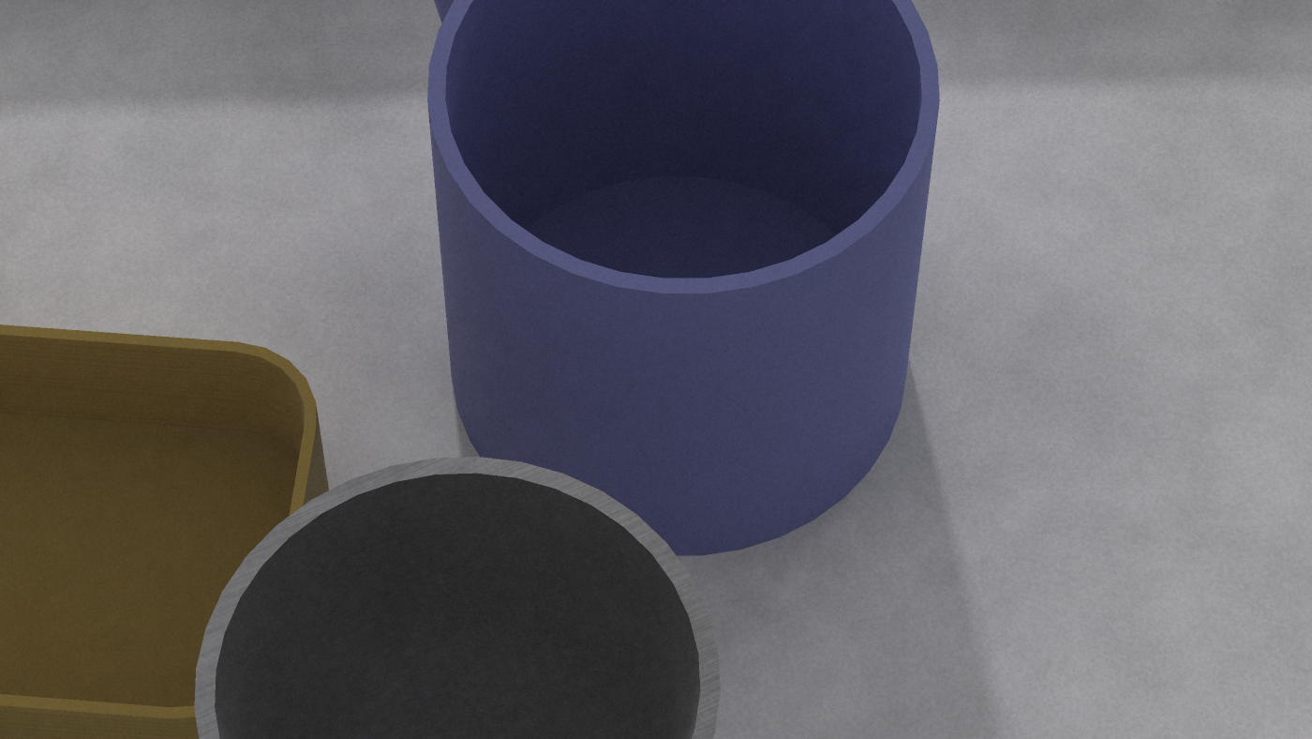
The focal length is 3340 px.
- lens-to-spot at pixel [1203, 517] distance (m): 0.616
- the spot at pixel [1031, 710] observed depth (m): 0.594
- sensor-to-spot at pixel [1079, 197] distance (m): 0.655
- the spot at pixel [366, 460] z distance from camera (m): 0.621
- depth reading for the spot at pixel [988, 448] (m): 0.623
